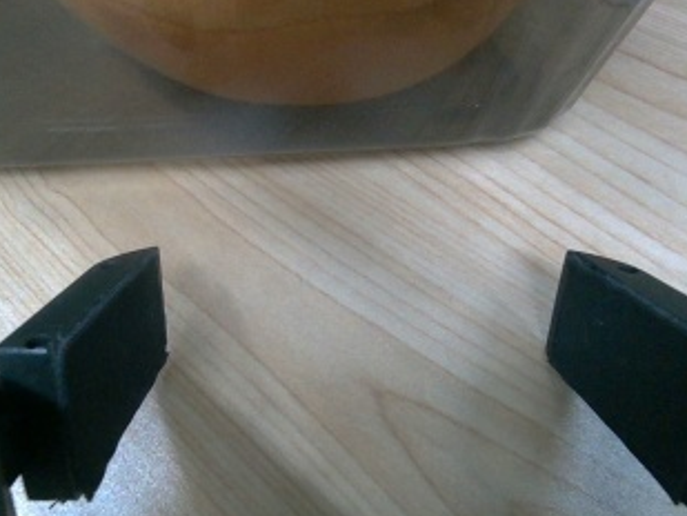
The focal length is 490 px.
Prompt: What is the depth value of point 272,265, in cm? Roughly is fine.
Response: 11 centimeters or so.

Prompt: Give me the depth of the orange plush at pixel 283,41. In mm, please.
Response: 88 millimeters.

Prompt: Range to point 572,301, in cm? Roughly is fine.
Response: Depth: 8 centimeters.

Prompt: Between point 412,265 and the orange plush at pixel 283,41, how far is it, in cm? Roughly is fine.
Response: That's roughly 6 centimeters.

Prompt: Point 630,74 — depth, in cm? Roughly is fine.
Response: 14 centimeters, roughly.

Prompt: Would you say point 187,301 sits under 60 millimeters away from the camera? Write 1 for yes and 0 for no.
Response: 0

